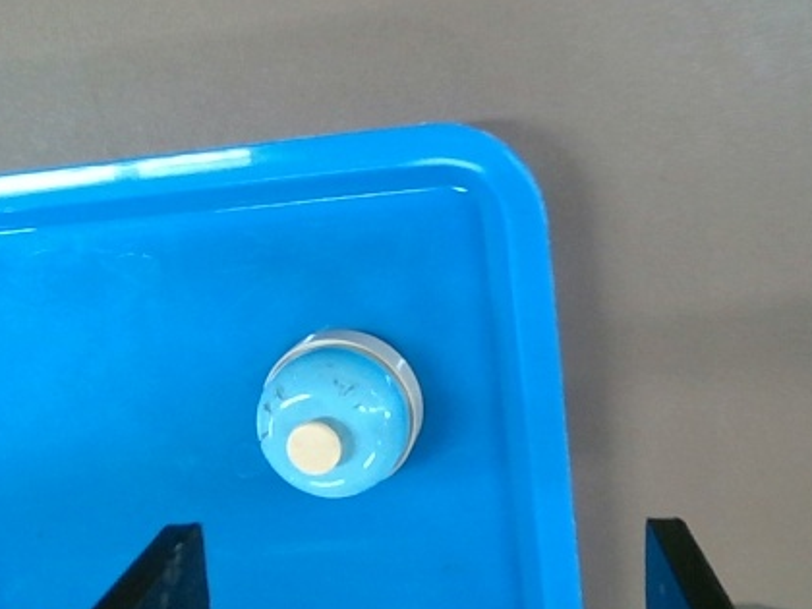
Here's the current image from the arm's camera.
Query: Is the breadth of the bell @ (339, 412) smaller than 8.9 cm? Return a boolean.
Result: True
